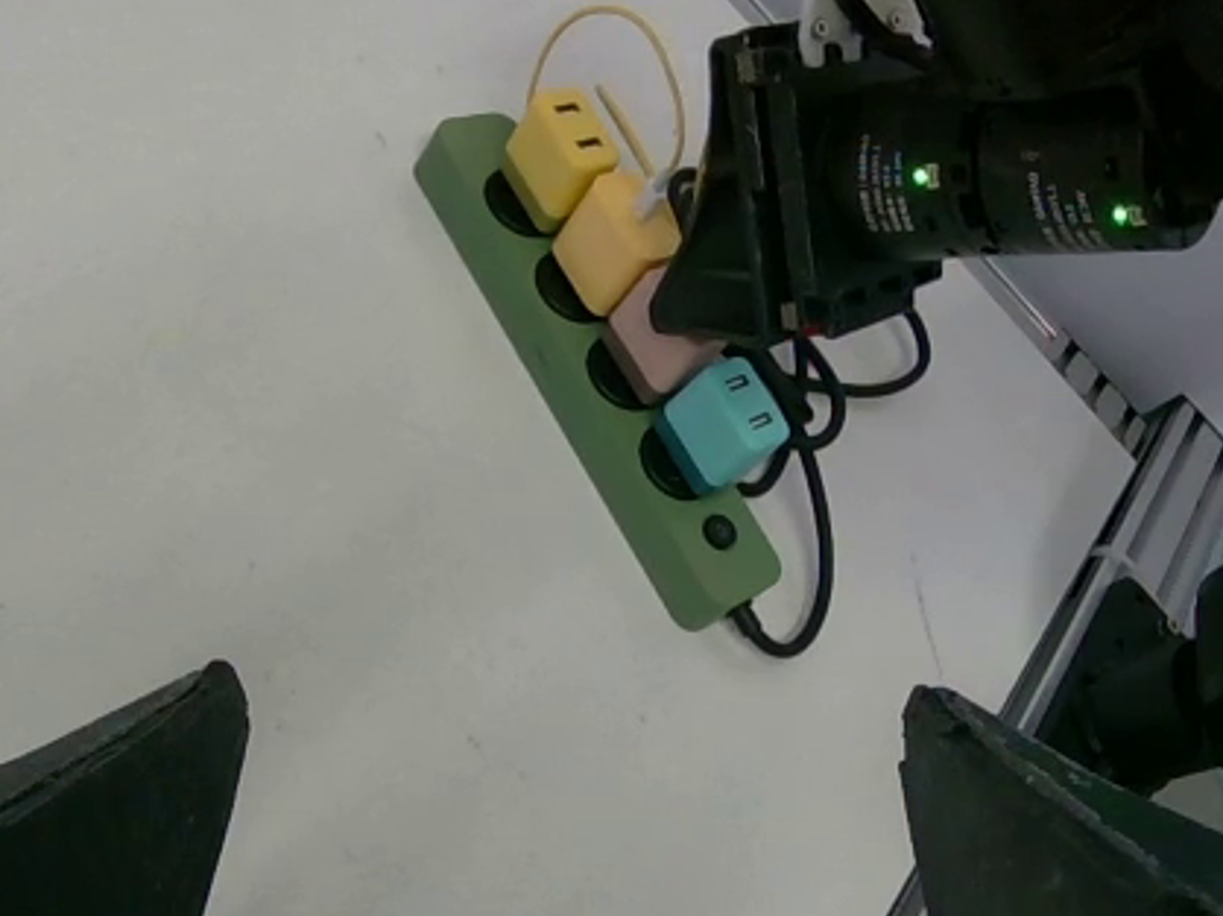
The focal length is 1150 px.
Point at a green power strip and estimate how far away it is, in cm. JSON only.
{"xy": [709, 560], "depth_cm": 48.6}
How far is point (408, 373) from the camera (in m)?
0.48
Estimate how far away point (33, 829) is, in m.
0.10
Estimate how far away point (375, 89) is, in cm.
53.2
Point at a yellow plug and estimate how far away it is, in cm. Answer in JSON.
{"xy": [557, 150], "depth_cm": 47.4}
